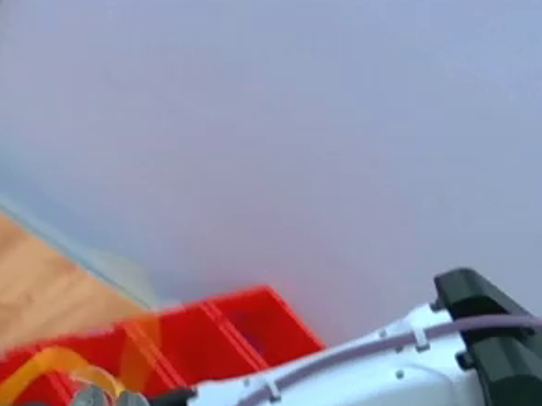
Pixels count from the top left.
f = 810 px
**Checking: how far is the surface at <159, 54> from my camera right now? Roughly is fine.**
around 38in

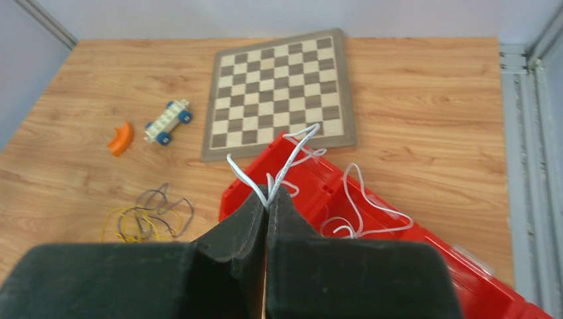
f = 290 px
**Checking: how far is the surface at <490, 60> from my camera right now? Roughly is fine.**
around 20in

